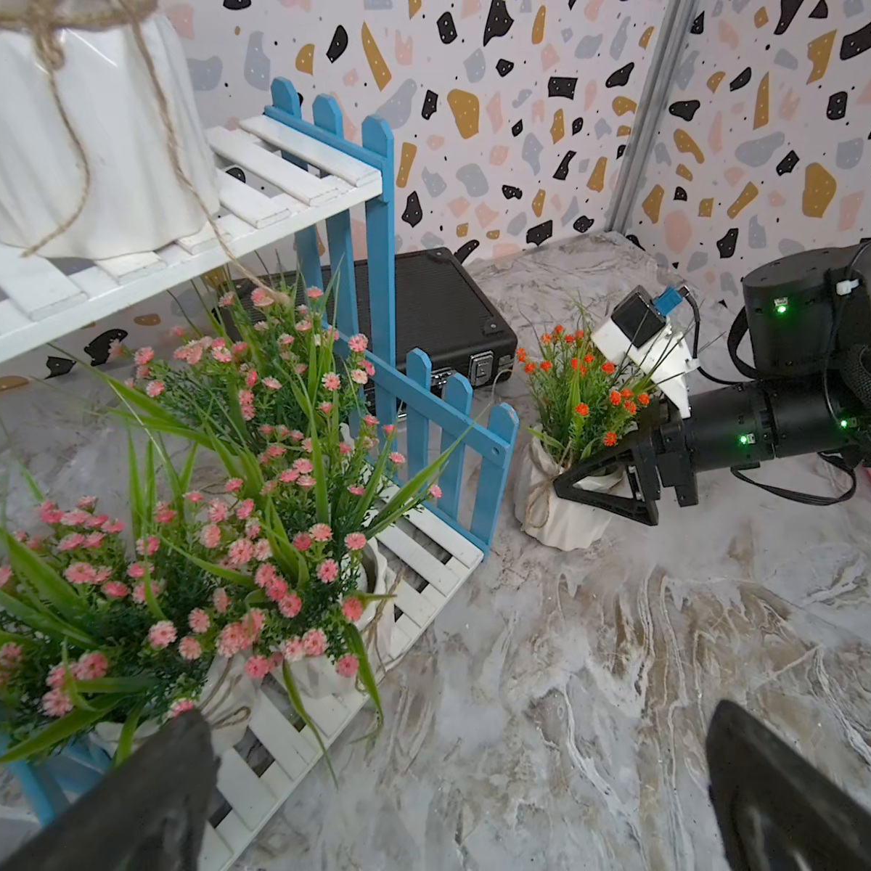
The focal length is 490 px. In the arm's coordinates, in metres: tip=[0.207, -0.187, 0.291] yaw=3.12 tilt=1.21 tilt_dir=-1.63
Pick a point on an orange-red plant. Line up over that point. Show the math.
Orange-red plant: at (577, 398)
Where the gripper would land: (406, 862)
Error right in the image ≈ 0.104 m
Error up in the image ≈ 0.246 m
Image right, in the arm's axes = (cos(yaw), sin(yaw)) = (cos(3.12), sin(3.12)) = (-1.000, 0.022)
Image up, in the arm's axes = (-sin(yaw), cos(yaw)) = (-0.022, -1.000)
Move = error right · image right + error up · image up = 0.104 · (-1.000, 0.022) + 0.246 · (-0.022, -1.000) = (-0.109, -0.244) m
Target = tip + move = (0.207, -0.187) + (-0.109, -0.244) = (0.098, -0.431) m
Length of the move = √((-0.109)² + (-0.244)²) = 0.267 m
Lined up before the move (within 0.02 m)? 0.267 ≥ 0.02, so no
